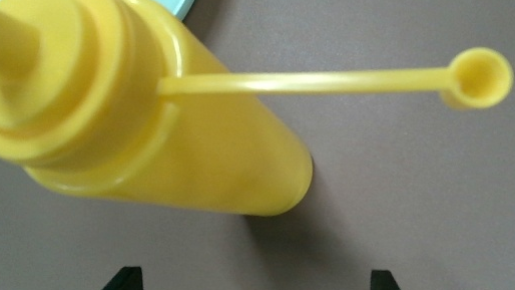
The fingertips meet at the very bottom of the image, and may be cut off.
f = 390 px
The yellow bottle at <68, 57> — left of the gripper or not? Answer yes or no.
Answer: Yes.
